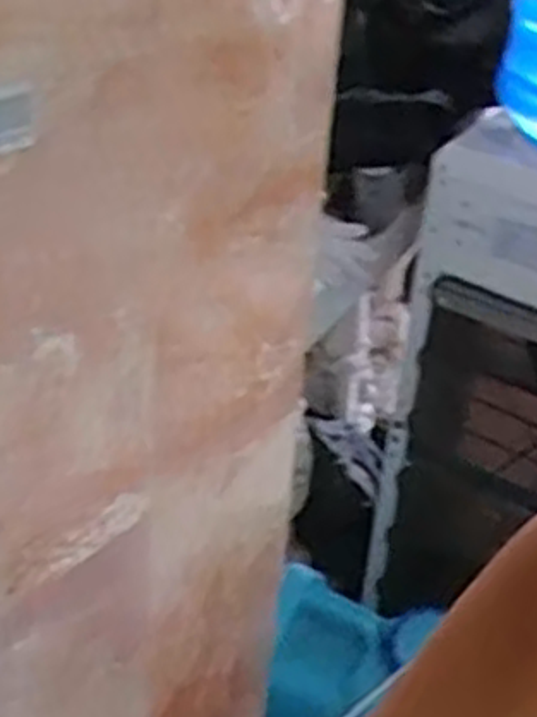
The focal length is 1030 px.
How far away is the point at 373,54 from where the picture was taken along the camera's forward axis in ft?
4.60

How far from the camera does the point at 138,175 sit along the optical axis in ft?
2.31

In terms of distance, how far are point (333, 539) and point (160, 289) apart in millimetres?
940

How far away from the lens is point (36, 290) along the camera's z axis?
679 mm

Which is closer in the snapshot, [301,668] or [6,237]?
[6,237]

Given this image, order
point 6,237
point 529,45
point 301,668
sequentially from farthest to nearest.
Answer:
point 301,668 > point 529,45 > point 6,237

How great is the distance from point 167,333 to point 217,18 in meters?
0.24

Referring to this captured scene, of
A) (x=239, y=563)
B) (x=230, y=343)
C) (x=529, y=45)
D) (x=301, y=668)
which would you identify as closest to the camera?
(x=230, y=343)

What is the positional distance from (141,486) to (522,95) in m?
0.64

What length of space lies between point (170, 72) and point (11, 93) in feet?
0.44

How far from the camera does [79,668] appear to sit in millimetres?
899

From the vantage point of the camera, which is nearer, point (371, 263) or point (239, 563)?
point (239, 563)

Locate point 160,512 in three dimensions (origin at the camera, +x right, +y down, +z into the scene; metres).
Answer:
(-0.090, 0.128, 0.897)

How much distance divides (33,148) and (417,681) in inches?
14.63

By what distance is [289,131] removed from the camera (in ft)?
2.62

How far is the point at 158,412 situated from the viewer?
0.83 meters

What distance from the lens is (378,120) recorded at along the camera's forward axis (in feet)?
4.12

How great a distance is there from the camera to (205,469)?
0.93 metres

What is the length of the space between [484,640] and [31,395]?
0.38 metres

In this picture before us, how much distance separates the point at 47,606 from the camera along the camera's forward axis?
0.82 metres

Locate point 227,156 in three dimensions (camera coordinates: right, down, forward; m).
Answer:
(-0.031, -0.151, 0.766)

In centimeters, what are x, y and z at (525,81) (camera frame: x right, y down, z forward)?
(30.0, -32.3, 115.7)

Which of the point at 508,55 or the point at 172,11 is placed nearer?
the point at 172,11
